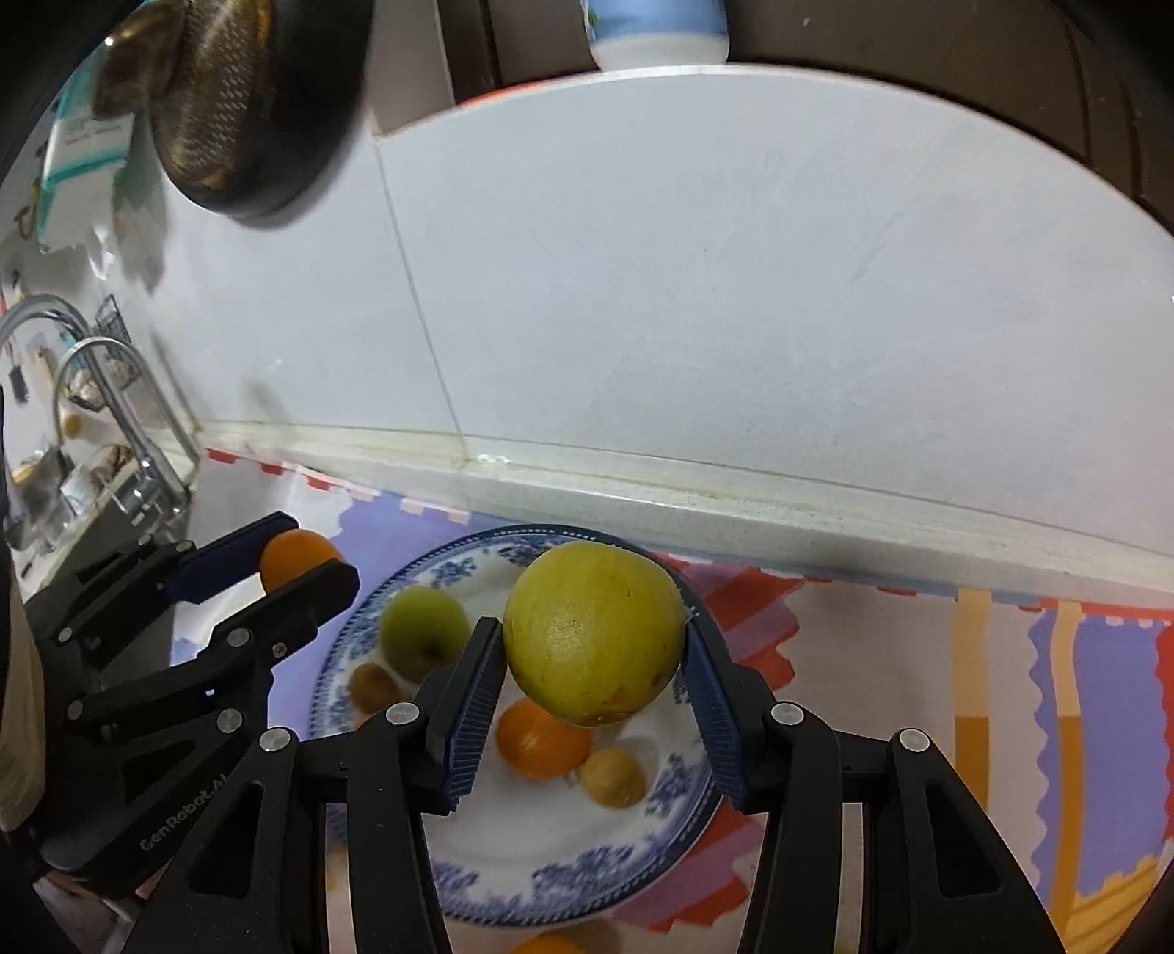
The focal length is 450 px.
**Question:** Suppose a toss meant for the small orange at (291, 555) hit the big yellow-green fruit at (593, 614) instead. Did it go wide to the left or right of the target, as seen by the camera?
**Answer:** right

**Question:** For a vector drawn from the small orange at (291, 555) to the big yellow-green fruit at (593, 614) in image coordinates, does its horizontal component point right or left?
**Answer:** right

